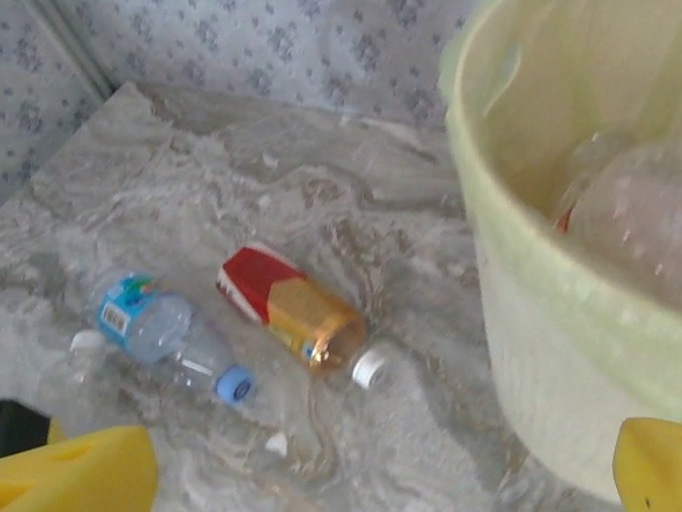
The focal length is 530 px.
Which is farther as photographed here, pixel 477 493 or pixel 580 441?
pixel 477 493

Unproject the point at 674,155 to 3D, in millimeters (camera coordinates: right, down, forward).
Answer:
(123, -37, 183)

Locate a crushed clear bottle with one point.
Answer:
(661, 213)

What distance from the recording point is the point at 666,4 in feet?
0.961

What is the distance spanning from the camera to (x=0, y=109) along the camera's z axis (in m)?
0.763

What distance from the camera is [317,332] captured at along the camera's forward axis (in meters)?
0.446

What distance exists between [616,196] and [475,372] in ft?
0.999

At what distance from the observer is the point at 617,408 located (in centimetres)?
22.0

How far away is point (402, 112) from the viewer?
2.143ft

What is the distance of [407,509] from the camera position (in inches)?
16.10

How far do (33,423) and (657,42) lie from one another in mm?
487

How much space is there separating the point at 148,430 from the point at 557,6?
473 mm

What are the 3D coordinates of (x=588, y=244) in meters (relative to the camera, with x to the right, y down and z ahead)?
(0.089, -0.004, 0.183)

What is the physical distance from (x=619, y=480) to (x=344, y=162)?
58.1 centimetres

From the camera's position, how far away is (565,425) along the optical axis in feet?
0.954

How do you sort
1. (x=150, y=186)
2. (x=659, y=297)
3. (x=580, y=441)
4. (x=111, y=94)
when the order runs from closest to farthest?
1. (x=659, y=297)
2. (x=580, y=441)
3. (x=150, y=186)
4. (x=111, y=94)

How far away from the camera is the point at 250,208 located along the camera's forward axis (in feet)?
2.085

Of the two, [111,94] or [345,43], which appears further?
[111,94]
